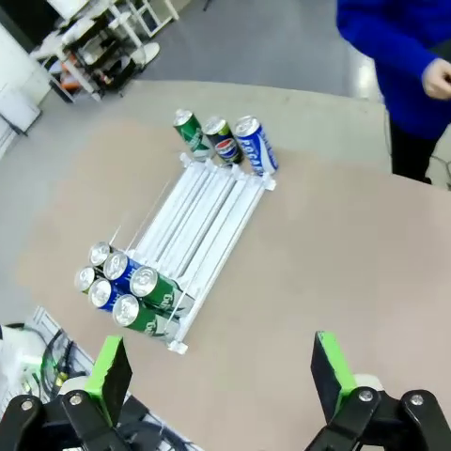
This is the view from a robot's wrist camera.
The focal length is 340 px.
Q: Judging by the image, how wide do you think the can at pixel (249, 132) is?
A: around 4.9 cm
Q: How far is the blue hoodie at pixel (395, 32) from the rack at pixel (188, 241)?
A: around 59.3 cm
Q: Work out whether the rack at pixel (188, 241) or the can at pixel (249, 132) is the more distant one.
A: the rack
